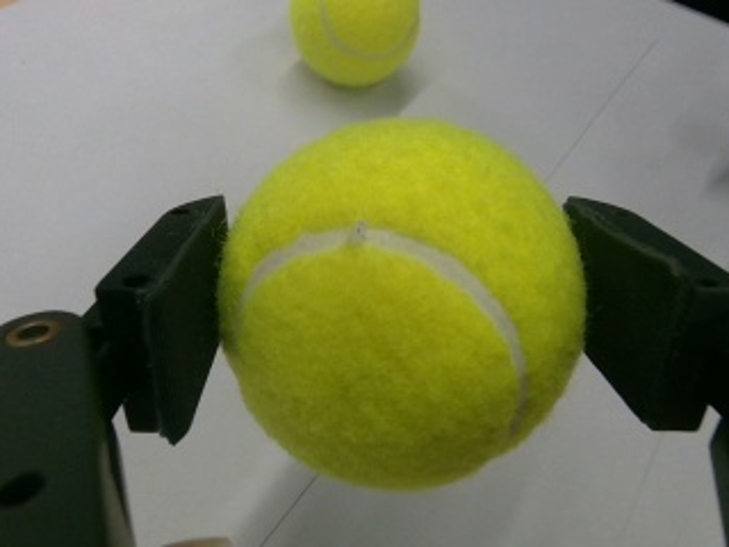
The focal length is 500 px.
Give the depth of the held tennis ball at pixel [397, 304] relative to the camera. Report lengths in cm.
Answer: 7.6
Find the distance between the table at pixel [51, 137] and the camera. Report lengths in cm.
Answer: 23.3
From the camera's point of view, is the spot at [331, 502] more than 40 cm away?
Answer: no
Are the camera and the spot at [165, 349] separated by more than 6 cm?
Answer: yes
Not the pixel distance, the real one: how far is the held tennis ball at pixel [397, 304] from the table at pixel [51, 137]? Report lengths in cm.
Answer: 23.0
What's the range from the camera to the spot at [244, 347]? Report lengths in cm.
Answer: 8.9
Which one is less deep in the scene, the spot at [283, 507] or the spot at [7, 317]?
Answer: spot at [283, 507]
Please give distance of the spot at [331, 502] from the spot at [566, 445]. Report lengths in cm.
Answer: 8.7
